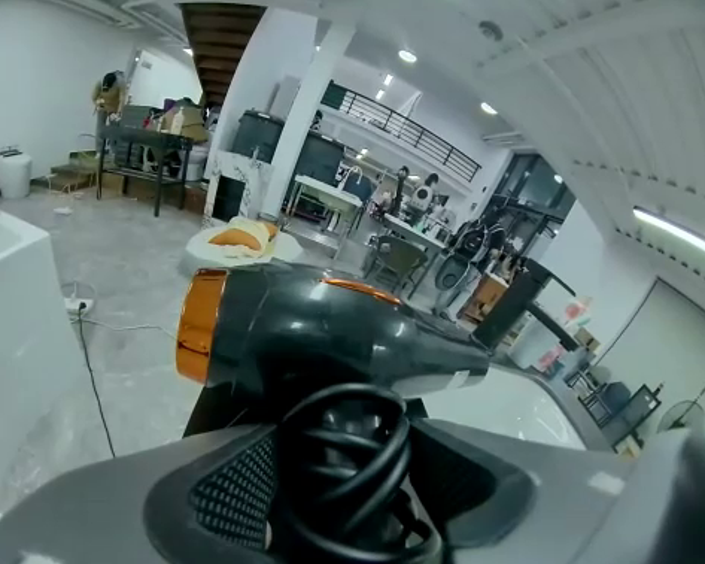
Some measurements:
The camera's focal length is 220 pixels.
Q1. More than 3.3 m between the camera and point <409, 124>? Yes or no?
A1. Yes.

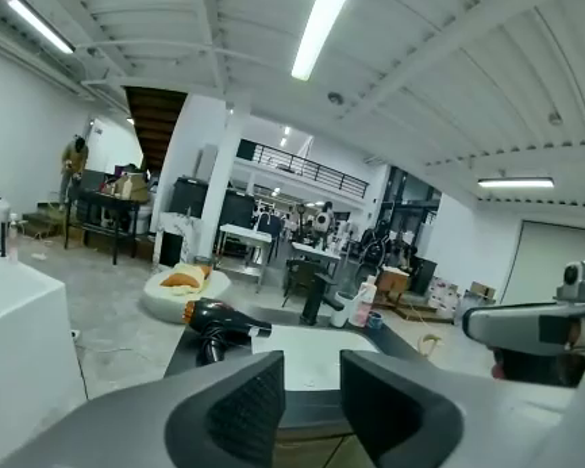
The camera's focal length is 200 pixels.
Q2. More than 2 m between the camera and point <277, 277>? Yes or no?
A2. Yes.

